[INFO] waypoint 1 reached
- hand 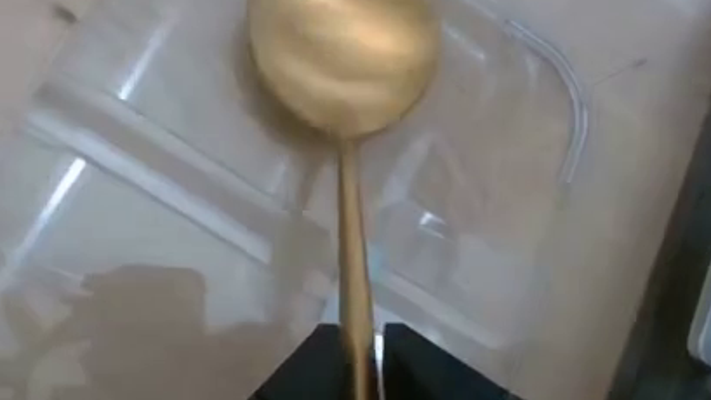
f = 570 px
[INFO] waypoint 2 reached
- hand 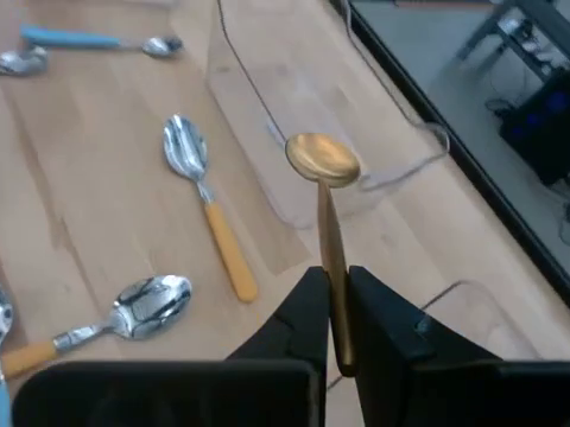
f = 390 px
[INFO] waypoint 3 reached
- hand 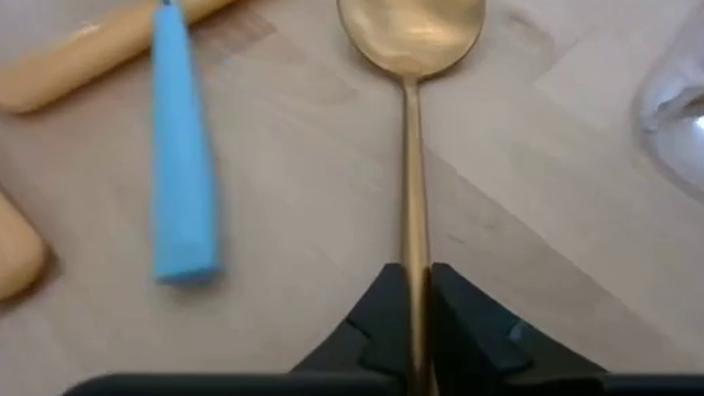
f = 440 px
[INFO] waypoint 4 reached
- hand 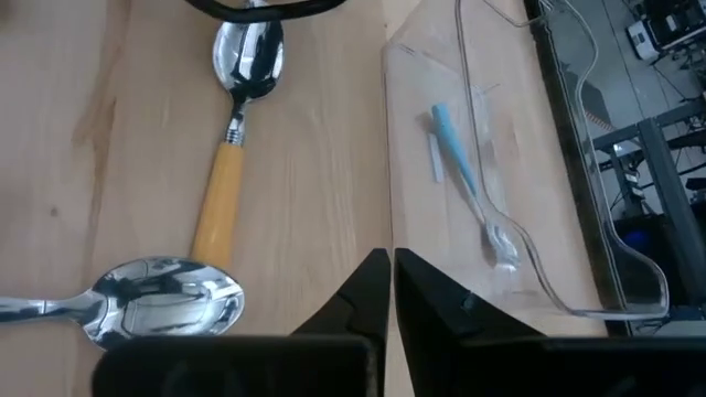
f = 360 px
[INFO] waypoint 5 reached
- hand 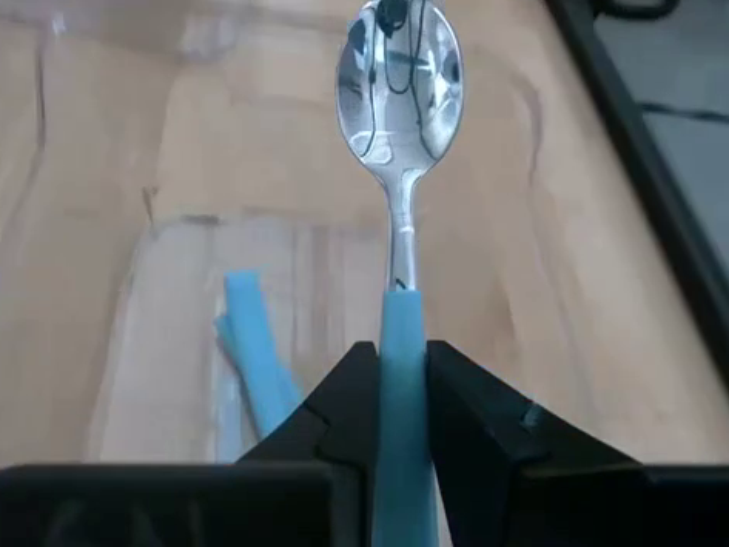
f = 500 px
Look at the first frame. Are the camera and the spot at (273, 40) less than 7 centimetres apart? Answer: No
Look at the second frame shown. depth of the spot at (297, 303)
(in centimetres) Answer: In camera coordinates, the spot at (297, 303) has a depth of 8.0 centimetres.
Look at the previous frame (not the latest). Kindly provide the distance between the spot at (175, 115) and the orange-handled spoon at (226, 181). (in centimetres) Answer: The Euclidean distance from the spot at (175, 115) to the orange-handled spoon at (226, 181) measures 4.5 centimetres.
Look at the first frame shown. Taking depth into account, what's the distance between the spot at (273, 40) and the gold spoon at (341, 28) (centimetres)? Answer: The straight-line distance between the spot at (273, 40) and the gold spoon at (341, 28) is 1.7 centimetres.
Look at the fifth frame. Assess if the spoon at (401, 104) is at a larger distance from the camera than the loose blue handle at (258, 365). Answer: No
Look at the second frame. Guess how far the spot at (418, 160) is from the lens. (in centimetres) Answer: The spot at (418, 160) sits 52.3 centimetres from the camera.
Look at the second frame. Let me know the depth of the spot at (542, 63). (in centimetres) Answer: The distance from the camera to the spot at (542, 63) is 239.9 centimetres.
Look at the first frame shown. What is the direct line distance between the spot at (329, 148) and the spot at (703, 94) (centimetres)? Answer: The vector from the spot at (329, 148) to the spot at (703, 94) has a length of 15.2 centimetres.
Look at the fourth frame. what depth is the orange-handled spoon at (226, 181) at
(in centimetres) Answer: The distance from the camera to the orange-handled spoon at (226, 181) comes out to 18.9 centimetres.
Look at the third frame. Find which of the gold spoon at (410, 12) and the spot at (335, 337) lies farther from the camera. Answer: Of the gold spoon at (410, 12) and the spot at (335, 337), the one sitting further away is the gold spoon at (410, 12).
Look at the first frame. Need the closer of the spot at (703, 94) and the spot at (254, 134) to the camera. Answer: Of the spot at (703, 94) and the spot at (254, 134), the shallower in depth is the spot at (254, 134).
